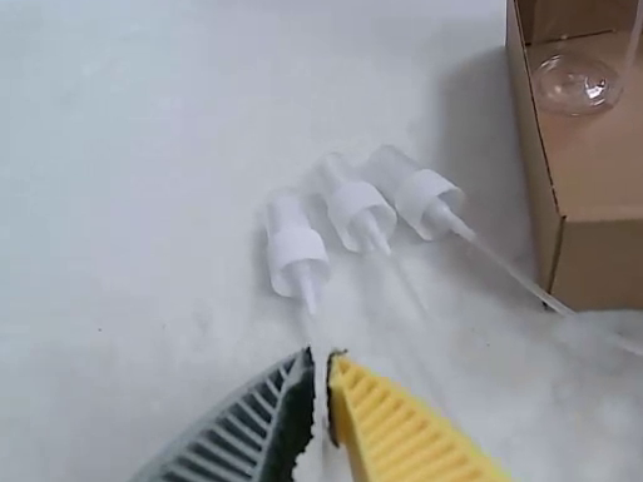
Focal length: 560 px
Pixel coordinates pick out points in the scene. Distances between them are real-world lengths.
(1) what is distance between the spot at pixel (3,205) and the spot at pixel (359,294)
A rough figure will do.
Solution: approx. 19 cm
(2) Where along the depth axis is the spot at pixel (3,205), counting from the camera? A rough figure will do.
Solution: approx. 29 cm
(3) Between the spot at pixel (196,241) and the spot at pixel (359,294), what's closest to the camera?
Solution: the spot at pixel (359,294)
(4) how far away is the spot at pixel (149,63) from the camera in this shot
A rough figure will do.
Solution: approx. 34 cm
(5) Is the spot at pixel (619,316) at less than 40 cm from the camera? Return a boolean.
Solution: true
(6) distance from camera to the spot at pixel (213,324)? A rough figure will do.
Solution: approx. 22 cm
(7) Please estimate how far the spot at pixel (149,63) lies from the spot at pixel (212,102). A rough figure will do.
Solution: approx. 6 cm
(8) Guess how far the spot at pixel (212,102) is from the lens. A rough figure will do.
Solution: approx. 30 cm
